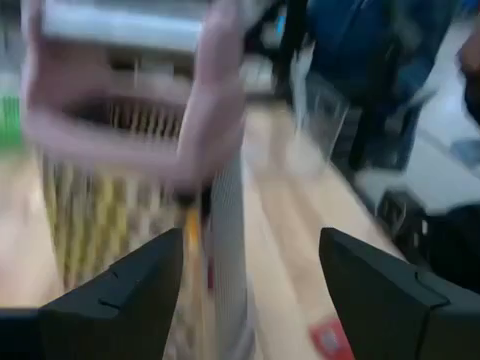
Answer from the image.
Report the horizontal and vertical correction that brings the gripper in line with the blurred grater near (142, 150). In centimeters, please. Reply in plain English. Needs 4.7 centimetres to the left and 2.0 centimetres up to point at the blurred grater near (142, 150).
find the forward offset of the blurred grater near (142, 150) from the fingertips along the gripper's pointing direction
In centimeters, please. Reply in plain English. Approximately 4.3 centimetres.
